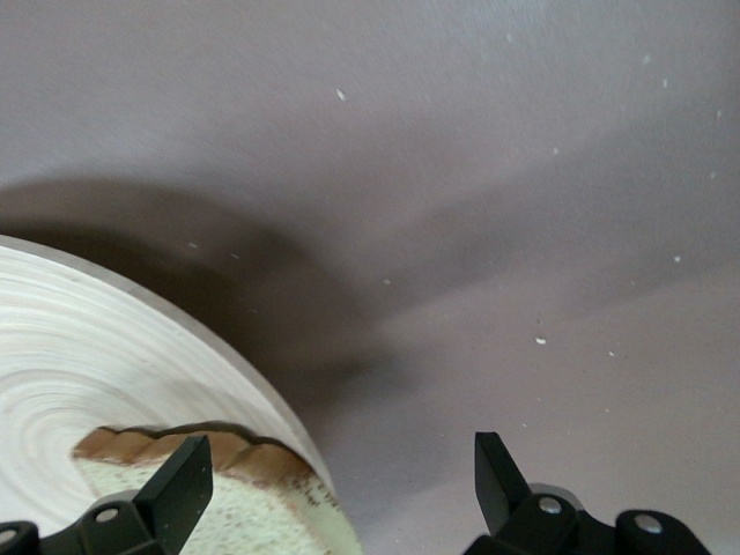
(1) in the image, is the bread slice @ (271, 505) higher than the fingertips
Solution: No.
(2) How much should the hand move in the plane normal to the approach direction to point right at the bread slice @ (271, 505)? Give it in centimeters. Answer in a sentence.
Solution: The in-plane displacement from the gripper axis to the bread slice @ (271, 505) amounts to 3.6 centimeters to the left and 5.0 centimeters down.
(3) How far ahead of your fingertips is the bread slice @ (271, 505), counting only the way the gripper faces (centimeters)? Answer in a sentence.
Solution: The along-axis distance from the fingertips to the bread slice @ (271, 505) works out to 3.7 centimeters.
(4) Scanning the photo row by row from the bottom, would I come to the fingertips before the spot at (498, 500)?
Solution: No.
